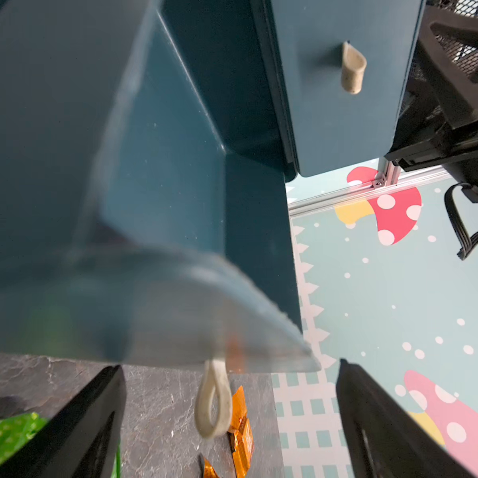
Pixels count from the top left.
From the end effector fingertips to the pale loop handle at [213, 384] it is 0.6 cm.
